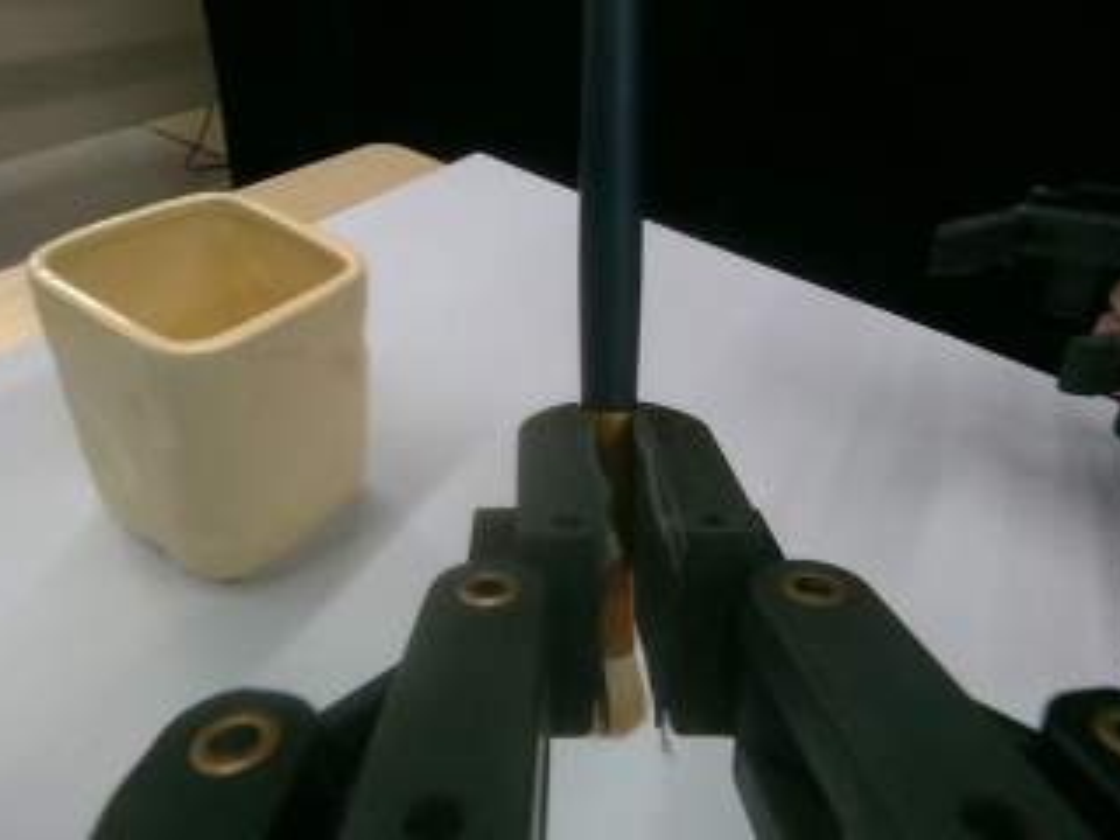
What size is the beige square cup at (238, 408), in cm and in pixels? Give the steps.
Real size: about 13.2 cm
Endpoints: (173, 202), (284, 552)
Size in the image = sqrt((284 - 173)^2 + (552 - 202)^2) = 367 px
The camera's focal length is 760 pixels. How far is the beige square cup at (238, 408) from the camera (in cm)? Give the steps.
Distance from the camera = focal length * real size / size in the image = 760 * 13.2 / 367 = 27.3 cm
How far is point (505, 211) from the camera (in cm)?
55.4
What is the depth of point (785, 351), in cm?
46.5
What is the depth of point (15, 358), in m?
0.356
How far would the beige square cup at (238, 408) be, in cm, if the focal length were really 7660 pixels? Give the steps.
Distance from the camera = focal length * real size / size in the image = 7660 * 13.2 / 367 = 275.5 cm
